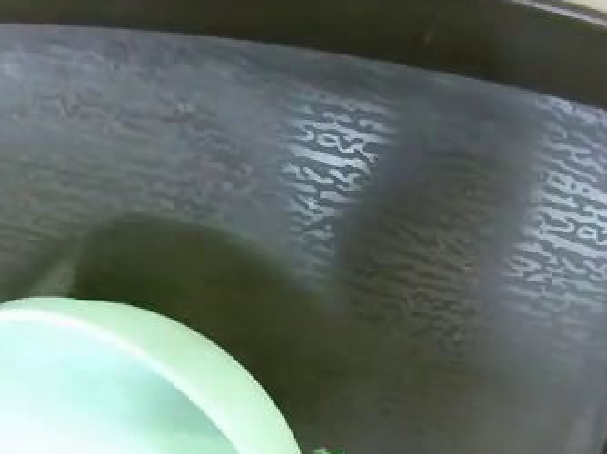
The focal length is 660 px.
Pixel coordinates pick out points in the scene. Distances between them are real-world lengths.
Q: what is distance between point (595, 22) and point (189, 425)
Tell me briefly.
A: Approximately 12.8 cm.
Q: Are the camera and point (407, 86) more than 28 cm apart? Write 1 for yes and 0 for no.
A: 0
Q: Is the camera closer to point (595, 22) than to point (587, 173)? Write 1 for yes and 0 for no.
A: 1
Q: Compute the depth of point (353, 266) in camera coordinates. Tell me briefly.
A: It's about 16.2 cm away.
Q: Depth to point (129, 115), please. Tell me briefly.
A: It's roughly 16.0 cm from the lens.
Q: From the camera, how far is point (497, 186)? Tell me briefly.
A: Somewhere near 15.2 cm.
